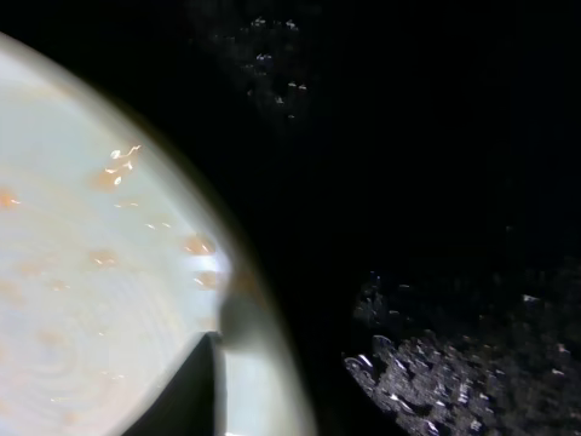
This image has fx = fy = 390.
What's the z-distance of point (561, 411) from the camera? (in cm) 9.2 cm
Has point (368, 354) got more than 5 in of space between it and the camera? no
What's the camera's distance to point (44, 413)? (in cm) 13.4 cm
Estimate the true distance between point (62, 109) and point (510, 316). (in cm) 11.3 cm
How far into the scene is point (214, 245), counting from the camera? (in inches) 3.8 in
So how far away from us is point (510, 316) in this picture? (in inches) 3.4 in
